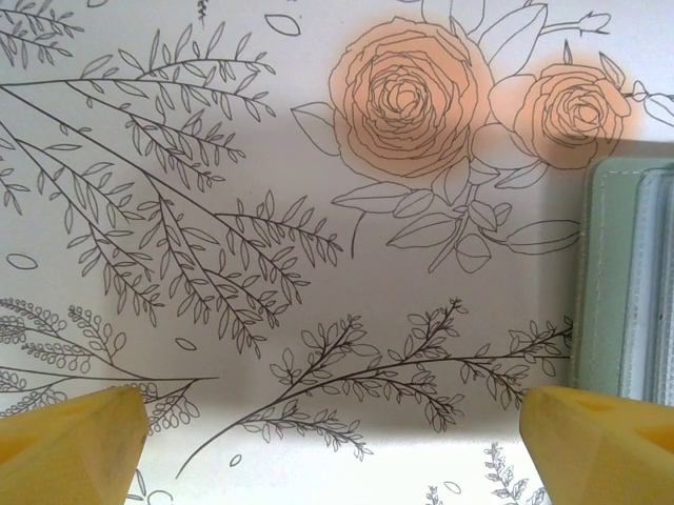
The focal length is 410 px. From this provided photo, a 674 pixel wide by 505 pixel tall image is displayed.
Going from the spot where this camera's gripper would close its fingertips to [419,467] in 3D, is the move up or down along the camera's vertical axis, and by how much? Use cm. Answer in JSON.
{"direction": "down", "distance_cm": 2.3}

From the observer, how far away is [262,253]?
10.5 cm

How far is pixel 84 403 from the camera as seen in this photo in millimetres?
79

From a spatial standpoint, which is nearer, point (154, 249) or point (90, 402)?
point (90, 402)

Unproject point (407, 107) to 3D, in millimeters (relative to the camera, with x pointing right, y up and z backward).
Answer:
(17, 36, -102)

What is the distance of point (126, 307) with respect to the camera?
106 millimetres

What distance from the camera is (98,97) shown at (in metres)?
0.102

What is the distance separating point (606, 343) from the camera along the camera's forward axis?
3.96 inches

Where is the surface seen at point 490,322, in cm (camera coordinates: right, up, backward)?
(3.9, -1.8, -10.5)

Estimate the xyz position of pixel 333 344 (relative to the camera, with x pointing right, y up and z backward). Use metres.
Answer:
(-0.002, -0.024, -0.106)

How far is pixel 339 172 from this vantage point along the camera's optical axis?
0.103 m

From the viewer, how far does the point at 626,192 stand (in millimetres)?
97

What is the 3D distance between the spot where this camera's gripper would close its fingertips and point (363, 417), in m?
0.017

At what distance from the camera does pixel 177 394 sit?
10.8cm

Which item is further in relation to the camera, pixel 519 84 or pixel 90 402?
pixel 519 84

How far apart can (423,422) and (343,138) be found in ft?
0.251

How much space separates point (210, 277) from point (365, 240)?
41 mm

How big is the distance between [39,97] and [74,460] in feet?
0.289

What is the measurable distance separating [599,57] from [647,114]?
19 mm

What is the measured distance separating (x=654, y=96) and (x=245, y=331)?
0.119 metres

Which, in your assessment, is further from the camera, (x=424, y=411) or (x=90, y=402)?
(x=424, y=411)

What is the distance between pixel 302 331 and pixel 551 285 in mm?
65

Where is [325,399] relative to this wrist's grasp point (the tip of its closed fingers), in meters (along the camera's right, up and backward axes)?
(-0.006, -0.004, -0.014)

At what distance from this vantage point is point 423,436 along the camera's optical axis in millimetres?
108

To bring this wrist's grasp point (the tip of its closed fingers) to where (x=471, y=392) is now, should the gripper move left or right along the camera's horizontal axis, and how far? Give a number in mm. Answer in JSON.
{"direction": "right", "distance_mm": 32}
